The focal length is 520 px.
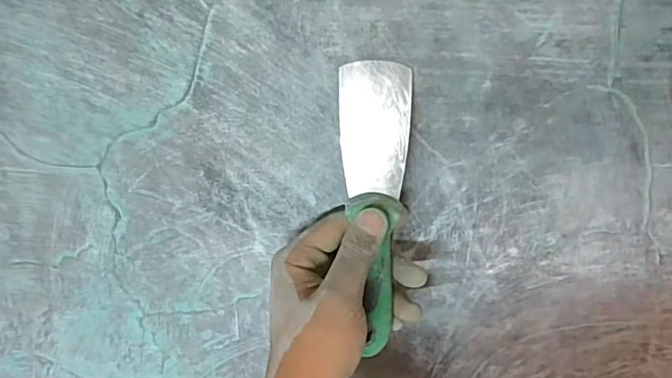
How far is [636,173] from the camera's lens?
29.6cm

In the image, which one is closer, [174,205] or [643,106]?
[643,106]

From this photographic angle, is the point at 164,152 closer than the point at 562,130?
No

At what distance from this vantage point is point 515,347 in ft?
1.209

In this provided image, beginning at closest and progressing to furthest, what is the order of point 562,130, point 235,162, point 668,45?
point 668,45, point 562,130, point 235,162

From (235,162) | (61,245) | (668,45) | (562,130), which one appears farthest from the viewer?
(61,245)

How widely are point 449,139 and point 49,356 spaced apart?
0.376 metres

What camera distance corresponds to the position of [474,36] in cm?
27.0

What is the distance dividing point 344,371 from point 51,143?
0.759 feet

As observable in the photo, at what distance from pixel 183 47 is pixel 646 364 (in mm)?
370

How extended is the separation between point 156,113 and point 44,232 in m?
0.138

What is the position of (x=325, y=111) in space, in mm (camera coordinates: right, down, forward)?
(-6, -45, 301)

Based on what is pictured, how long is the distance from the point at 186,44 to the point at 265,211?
115 mm

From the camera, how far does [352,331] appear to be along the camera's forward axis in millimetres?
277

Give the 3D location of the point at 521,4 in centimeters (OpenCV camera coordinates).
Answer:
(9.4, -9.3, 26.1)

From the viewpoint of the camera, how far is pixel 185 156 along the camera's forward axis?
325 millimetres

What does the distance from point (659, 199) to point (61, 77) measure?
1.183ft

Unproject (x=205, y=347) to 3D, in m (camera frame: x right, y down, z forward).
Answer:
(-0.102, 0.123, 0.403)

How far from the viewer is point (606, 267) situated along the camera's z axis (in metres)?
0.328

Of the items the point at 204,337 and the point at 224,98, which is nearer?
the point at 224,98

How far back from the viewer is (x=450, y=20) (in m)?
0.268

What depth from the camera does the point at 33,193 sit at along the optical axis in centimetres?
35.3

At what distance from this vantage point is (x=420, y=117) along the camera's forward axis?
296 mm
